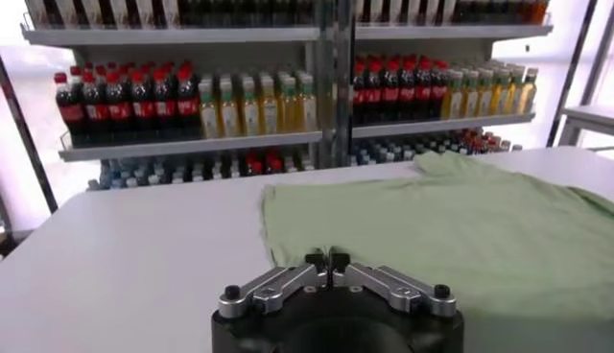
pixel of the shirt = (451,221)
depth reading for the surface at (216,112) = 110.6 cm
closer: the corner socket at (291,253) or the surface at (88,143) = not in frame
